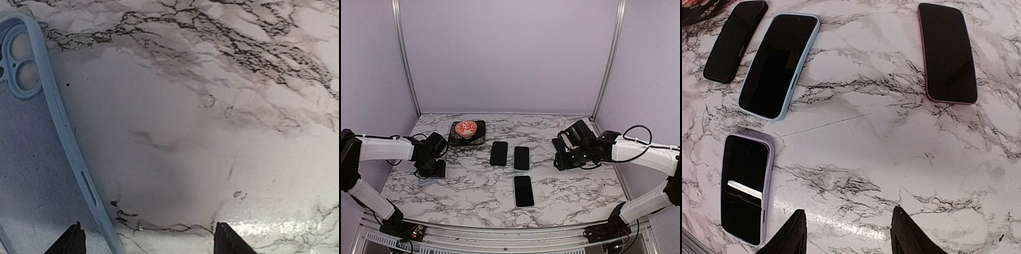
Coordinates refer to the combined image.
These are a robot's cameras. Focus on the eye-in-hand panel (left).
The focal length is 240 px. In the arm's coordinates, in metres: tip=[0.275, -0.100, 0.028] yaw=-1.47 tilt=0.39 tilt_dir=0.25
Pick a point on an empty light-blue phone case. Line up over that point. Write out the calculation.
Empty light-blue phone case: pixel (22, 151)
Where the gripper would land: (151, 215)
Error right in the picture ≈ -0.070 m
Error up in the picture ≈ 0.032 m
Picture right, in the arm's axes = (cos(yaw), sin(yaw)) = (cos(-1.47), sin(-1.47)) = (0.101, -0.995)
Picture up, in the arm's axes = (-sin(yaw), cos(yaw)) = (0.995, 0.101)
Move = error right × picture right + error up × picture up = -0.070 × (0.101, -0.995) + 0.032 × (0.995, 0.101) = (0.025, 0.073) m
Goal = tip + move = (0.275, -0.100) + (0.025, 0.073) = (0.300, -0.027) m
Distance to move = √(0.025² + 0.073²) = 0.077 m
Lined up before moving (within 0.02 m)? 0.077 ≥ 0.02, so no
